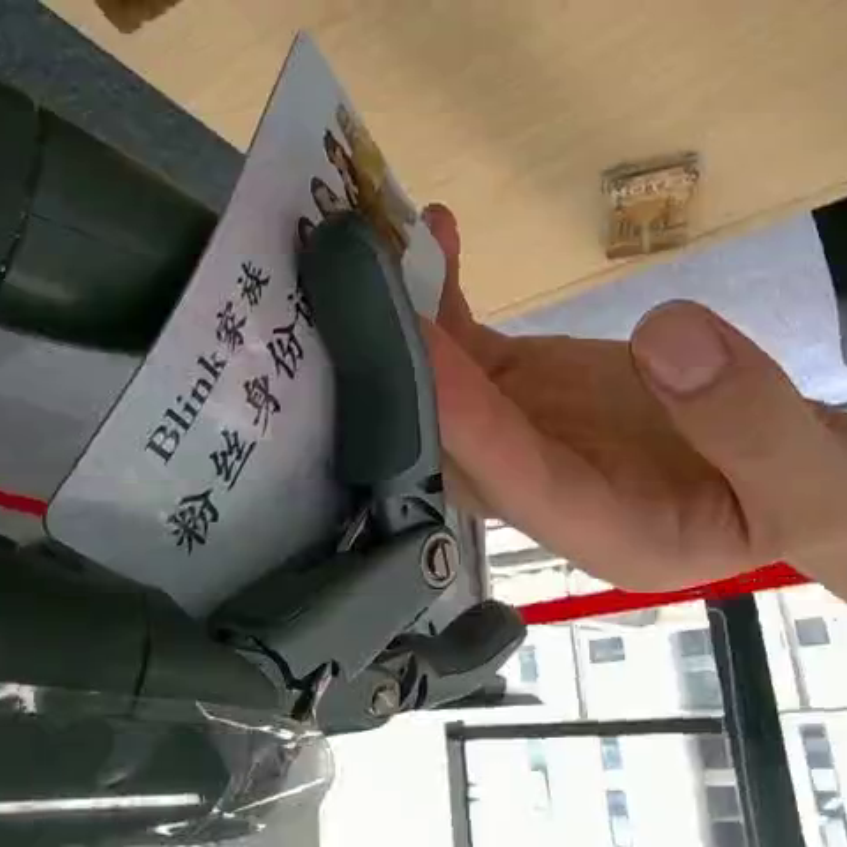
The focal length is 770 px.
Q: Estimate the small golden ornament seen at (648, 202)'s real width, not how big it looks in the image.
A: Roughly 0.050 metres.
